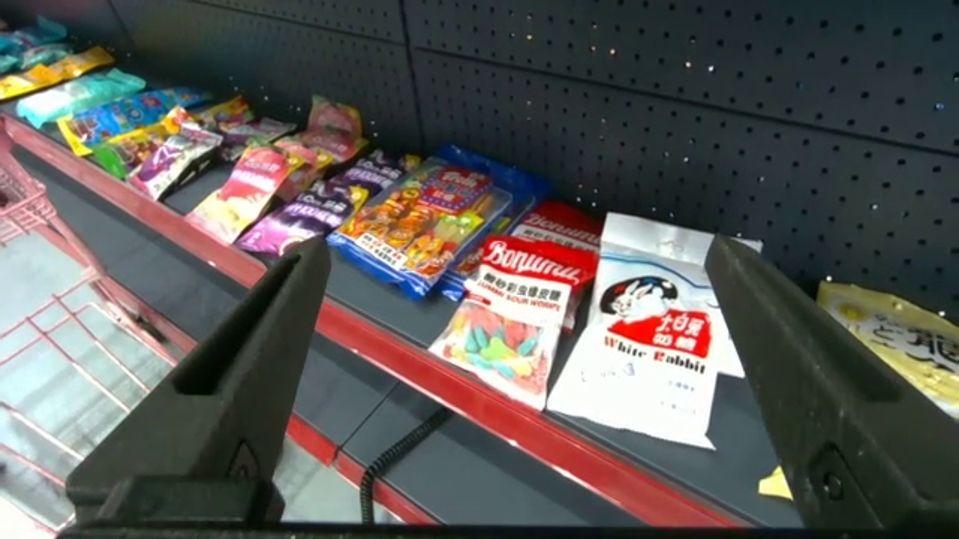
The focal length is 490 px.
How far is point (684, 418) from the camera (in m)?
0.41
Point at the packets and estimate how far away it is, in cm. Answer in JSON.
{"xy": [510, 306], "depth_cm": 48.3}
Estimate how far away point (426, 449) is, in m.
0.86
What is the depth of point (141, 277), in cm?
118.7
